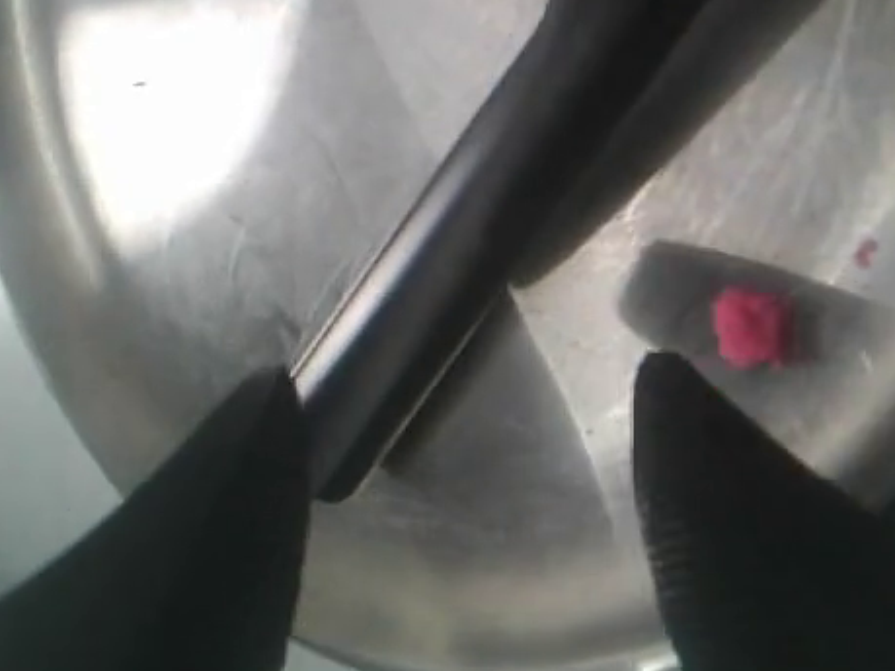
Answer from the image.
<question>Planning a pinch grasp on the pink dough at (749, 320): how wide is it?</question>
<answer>It's about 1.1 centimeters across.</answer>
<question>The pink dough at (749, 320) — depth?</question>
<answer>I'd estimate 14.0 centimeters.</answer>
